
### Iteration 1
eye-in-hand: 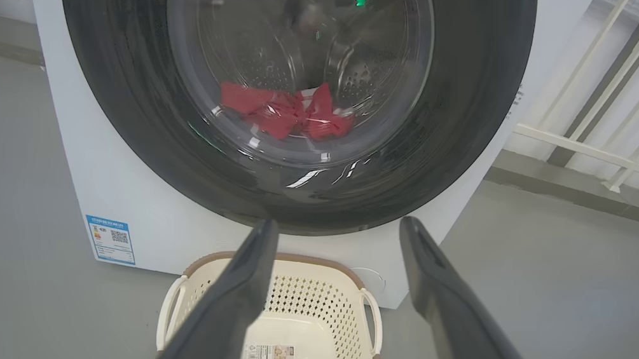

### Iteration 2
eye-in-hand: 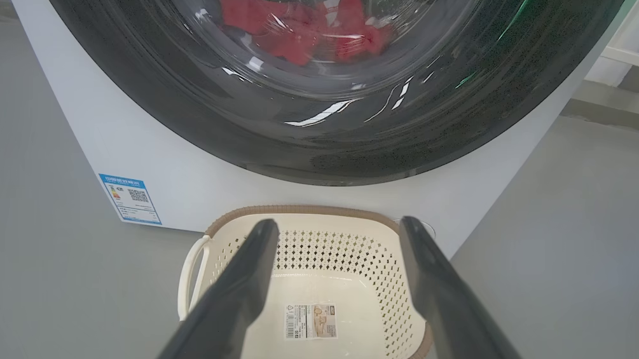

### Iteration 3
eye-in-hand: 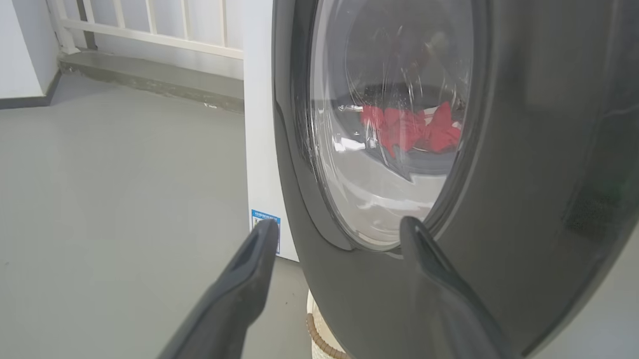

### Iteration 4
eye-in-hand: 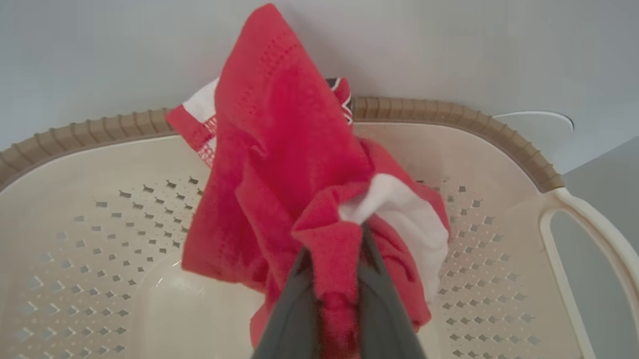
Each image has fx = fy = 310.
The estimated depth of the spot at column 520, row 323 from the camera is 14.8 cm.
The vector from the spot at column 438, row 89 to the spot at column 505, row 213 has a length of 7.4 cm.
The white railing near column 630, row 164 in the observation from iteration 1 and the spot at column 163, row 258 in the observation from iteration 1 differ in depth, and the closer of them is the spot at column 163, row 258 in the observation from iteration 1.
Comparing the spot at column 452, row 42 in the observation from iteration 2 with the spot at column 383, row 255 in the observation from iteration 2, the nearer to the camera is the spot at column 452, row 42 in the observation from iteration 2.
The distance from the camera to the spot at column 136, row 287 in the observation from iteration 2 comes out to 48.8 cm.
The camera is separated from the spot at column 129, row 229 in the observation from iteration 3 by 75.1 cm.
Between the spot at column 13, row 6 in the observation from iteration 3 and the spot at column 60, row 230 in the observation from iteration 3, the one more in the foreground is the spot at column 60, row 230 in the observation from iteration 3.
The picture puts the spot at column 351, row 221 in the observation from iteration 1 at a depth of 42.6 cm.
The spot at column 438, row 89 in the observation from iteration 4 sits 16.2 cm from the camera.
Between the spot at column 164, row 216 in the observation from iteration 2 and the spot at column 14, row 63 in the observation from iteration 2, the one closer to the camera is the spot at column 164, row 216 in the observation from iteration 2.
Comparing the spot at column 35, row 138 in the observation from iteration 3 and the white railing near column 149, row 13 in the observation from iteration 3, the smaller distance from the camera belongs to the spot at column 35, row 138 in the observation from iteration 3.
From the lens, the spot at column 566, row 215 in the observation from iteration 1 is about 116.4 cm away.
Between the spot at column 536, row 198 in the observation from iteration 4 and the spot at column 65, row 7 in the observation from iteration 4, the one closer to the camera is the spot at column 65, row 7 in the observation from iteration 4.
